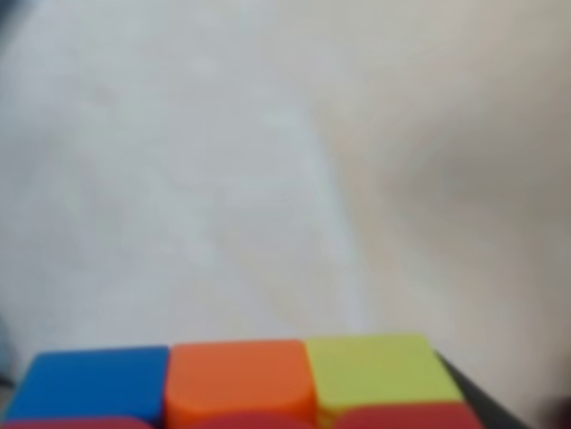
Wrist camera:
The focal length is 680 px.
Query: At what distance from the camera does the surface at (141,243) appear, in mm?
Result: approximately 448 millimetres
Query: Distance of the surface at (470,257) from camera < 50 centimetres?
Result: yes
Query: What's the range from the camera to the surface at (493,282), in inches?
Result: approximately 11.8 inches
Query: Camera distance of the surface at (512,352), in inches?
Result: approximately 11.2 inches
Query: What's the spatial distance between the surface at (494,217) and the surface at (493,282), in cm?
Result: approximately 3.0 centimetres
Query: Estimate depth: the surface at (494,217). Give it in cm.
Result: approximately 30.8 centimetres
